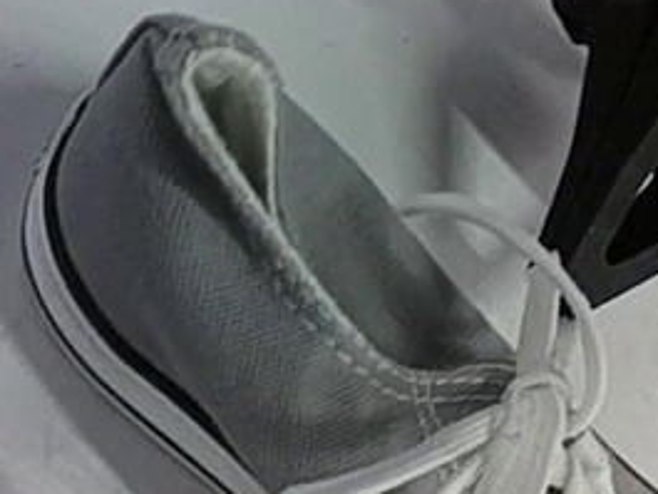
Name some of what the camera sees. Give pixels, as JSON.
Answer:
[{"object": "lace", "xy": [480, 485]}]

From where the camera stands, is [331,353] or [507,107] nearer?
[331,353]

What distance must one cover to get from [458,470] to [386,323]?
0.040 metres

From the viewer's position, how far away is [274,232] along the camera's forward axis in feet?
0.399

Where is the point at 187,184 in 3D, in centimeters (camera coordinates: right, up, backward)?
(-2.0, 0.9, -11.8)

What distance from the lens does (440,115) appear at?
23.0 cm

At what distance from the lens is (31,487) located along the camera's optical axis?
0.149m

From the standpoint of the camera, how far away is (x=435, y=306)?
0.172 meters

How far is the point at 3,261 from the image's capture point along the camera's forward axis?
0.158 meters

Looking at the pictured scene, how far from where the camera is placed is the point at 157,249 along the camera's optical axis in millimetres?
123

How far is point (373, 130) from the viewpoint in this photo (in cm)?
21.6

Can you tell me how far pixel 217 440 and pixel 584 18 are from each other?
0.504ft

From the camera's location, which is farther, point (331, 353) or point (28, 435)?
point (28, 435)

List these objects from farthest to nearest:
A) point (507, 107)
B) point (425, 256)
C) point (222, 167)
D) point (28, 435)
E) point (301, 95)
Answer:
point (507, 107) > point (301, 95) > point (425, 256) > point (28, 435) > point (222, 167)

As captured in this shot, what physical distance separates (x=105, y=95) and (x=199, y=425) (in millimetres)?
60

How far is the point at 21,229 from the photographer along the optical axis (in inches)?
6.23

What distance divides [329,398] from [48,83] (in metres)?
0.094

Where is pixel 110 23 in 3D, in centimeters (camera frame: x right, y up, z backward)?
(-5.0, 5.0, -18.4)
